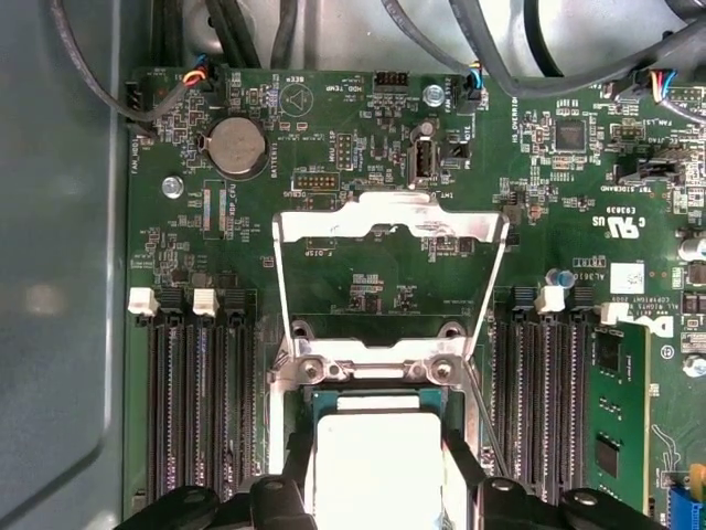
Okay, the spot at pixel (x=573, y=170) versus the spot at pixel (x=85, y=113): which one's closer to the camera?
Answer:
The spot at pixel (x=85, y=113).
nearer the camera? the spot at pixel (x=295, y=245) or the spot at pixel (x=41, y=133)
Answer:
The spot at pixel (x=41, y=133).
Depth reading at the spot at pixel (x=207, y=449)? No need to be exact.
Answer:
16 centimeters.
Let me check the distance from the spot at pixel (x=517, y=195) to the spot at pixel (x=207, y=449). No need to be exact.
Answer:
15 centimeters.
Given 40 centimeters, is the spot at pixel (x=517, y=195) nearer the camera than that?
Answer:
Yes.
